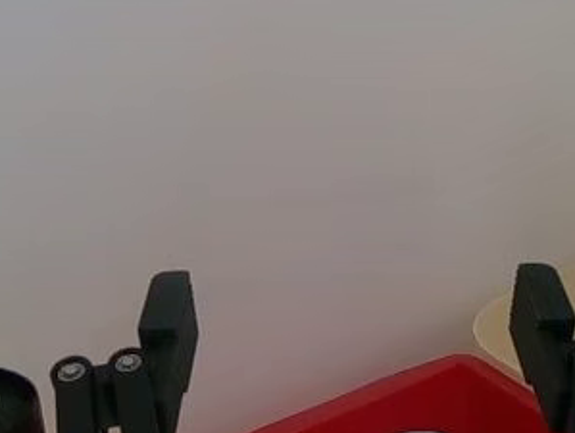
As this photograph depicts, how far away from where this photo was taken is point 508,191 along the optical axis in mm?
467

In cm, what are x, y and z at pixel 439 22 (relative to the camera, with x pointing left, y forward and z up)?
(-8.3, 40.6, 10.6)

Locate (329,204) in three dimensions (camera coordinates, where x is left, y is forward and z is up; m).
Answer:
(-0.023, 0.409, 0.006)

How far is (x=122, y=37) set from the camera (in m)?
0.332

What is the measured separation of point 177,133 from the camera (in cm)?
35.7

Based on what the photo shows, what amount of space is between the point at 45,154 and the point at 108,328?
90 millimetres

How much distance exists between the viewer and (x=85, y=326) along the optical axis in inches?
14.23

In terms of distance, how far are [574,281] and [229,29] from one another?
0.971 ft

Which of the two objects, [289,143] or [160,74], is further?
[289,143]

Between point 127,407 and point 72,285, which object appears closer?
point 127,407

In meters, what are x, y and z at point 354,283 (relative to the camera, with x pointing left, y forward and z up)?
(-0.039, 0.432, -0.038)

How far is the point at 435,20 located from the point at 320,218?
0.408ft

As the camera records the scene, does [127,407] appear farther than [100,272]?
No

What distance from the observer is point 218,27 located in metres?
0.350

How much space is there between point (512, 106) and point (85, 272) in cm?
26.3

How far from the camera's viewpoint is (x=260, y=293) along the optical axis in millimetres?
404

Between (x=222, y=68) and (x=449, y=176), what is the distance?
0.158 m

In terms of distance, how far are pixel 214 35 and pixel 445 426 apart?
248 millimetres

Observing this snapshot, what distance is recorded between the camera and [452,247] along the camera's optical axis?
0.459m

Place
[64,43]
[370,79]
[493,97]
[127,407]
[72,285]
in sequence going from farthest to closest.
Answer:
1. [493,97]
2. [370,79]
3. [72,285]
4. [64,43]
5. [127,407]

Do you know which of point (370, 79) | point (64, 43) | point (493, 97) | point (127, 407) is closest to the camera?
point (127, 407)

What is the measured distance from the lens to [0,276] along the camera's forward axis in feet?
1.104

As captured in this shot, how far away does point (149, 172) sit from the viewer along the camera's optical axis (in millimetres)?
355
